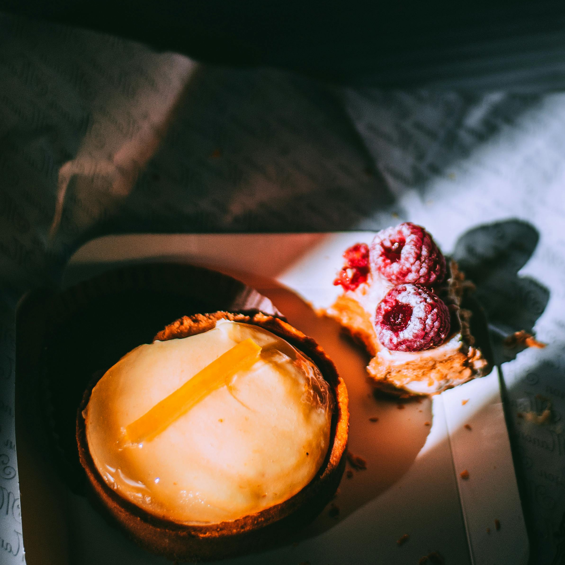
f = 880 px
Width-wise, the raspberry pastry at column 408, row 311 comes in at 4.1 cm.
The breadth of the raspberry at column 411, row 318 is about 2.2 cm.
A grasp on the cream filling at column 215, row 432 requires a jaw opening of about 7.2 cm.
The real-world width of the tart crust at column 245, row 525 is close to 7.8 cm.
